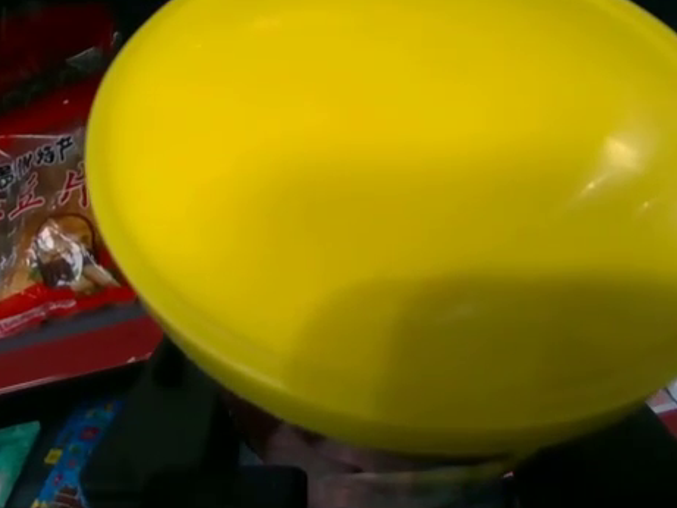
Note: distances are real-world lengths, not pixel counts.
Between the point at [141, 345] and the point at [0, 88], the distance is fifteen inches.
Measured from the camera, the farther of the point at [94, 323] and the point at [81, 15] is the point at [81, 15].
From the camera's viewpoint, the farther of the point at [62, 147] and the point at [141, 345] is the point at [62, 147].
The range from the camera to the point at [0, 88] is twenty-two inches.
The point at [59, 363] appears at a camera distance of seventeen inches.
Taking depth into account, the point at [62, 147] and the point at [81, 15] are seven inches apart.
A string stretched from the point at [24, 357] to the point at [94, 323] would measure three inches.
